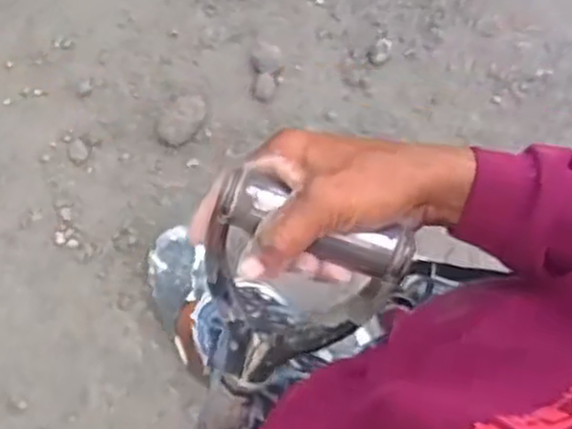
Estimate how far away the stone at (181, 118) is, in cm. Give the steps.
Edges: (204, 98), (161, 143)
True span ≈ 12.1 cm
Span in pixels = √((204 − 161)² + (143 − 98)²) = 62 px
Focal length ≈ 720 px
Depth = focal length × true span / span in pixels = 720 × 12.1 / 62 = 140.5 cm
